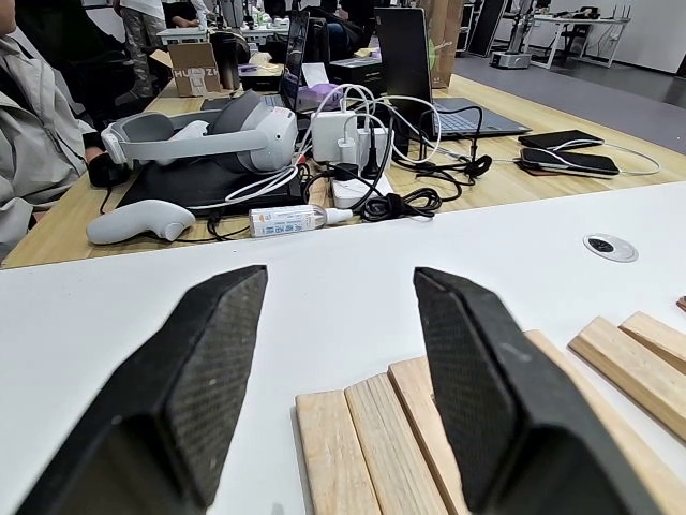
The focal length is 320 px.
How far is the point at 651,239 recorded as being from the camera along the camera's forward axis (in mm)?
423

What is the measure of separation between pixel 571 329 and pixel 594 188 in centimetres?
37.1

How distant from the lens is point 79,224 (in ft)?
1.53

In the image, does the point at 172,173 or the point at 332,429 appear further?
the point at 172,173

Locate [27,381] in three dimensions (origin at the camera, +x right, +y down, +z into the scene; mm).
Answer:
(-260, 97, 267)

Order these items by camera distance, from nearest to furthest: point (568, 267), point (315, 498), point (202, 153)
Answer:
point (315, 498) → point (568, 267) → point (202, 153)

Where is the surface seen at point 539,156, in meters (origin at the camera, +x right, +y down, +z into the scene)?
(0.380, -0.209, 0.622)

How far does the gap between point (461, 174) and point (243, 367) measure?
60.6 cm

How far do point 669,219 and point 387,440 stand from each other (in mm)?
535

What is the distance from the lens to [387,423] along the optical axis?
22.0cm

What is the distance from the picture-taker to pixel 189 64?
1.01 meters

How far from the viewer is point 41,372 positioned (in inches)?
10.78

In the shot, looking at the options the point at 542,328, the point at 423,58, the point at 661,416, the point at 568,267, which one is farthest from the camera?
the point at 423,58

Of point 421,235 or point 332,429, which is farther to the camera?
point 421,235

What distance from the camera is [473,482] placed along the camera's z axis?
6.5 centimetres

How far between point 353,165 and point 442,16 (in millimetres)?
885

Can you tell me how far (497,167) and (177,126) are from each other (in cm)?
60.3

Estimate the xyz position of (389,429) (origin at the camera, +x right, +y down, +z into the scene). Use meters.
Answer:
(0.032, 0.109, 0.217)

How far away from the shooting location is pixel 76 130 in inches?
30.00

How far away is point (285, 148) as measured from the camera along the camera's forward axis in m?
0.49

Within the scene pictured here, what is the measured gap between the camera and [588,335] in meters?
0.28

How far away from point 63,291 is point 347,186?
14.79 inches
